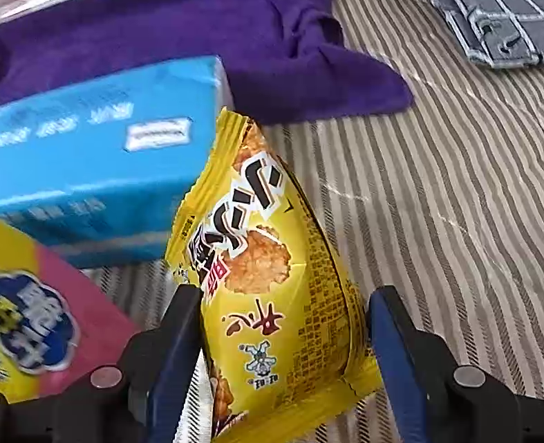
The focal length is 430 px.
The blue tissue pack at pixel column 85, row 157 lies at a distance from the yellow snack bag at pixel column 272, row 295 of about 110 millimeters.
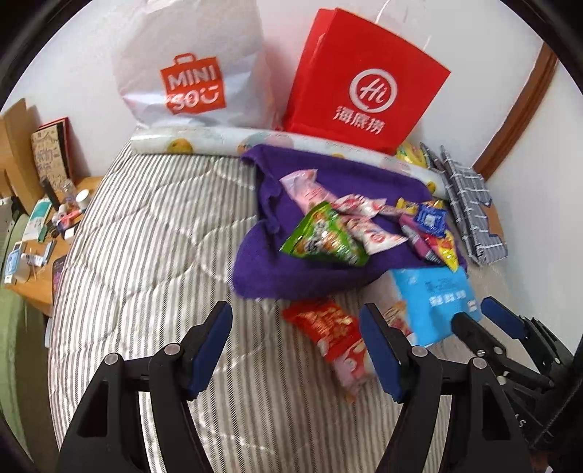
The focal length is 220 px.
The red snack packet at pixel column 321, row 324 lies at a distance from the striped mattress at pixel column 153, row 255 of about 184 millimeters.
